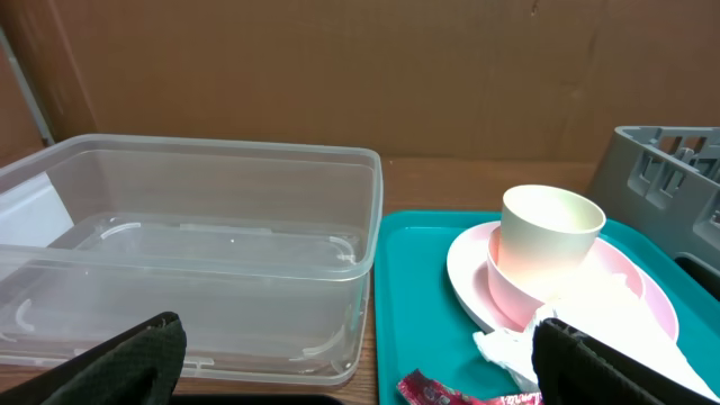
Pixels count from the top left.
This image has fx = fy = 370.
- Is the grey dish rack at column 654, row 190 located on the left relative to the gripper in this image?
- No
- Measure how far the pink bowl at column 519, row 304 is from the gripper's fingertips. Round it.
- My estimate: 22 cm.
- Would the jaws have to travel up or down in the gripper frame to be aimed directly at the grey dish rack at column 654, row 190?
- You'd move down.
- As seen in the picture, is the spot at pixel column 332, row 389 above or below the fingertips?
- The spot at pixel column 332, row 389 appears below the fingertips in the picture.
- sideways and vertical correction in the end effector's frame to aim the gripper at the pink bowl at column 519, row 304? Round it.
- Move the gripper 12 cm right and 12 cm down.
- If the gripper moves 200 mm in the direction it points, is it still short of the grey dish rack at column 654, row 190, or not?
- Yes
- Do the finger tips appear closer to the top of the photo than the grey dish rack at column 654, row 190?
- No.
